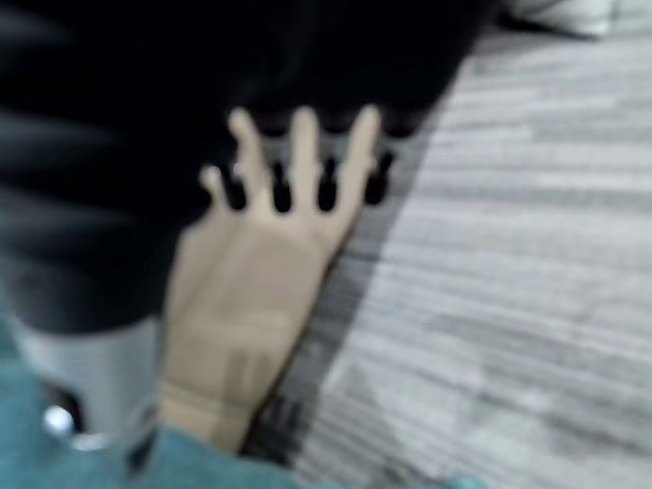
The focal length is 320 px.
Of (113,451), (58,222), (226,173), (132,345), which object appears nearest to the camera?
(58,222)

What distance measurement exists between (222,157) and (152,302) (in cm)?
3.5

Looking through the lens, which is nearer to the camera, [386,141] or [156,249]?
[156,249]

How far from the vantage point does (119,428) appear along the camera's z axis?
0.306 feet

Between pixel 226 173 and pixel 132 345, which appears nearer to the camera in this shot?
pixel 132 345

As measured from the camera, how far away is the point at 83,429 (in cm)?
8.6

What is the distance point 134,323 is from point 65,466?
7.3 cm

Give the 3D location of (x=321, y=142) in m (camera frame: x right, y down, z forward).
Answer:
(0.004, -0.044, 0.121)

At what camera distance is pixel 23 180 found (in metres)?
0.050

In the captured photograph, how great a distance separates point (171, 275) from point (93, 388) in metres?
0.033

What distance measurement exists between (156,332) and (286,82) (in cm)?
6.8

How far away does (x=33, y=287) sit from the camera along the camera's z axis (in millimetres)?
60

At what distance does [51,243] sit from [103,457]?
0.263 ft

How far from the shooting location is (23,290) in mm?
60

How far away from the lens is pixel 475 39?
0.229 feet

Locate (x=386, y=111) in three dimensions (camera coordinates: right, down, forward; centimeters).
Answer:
(2.0, -3.9, 8.4)

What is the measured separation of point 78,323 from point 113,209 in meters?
0.028

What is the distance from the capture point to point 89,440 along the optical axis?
0.299 ft

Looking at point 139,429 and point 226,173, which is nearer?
point 139,429

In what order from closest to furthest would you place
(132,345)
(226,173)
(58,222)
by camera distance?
(58,222) < (132,345) < (226,173)

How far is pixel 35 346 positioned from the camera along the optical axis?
6.9 centimetres

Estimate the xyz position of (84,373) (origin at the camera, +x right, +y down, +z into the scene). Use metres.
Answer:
(-0.051, 0.026, 0.073)

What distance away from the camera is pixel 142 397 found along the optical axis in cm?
9.1
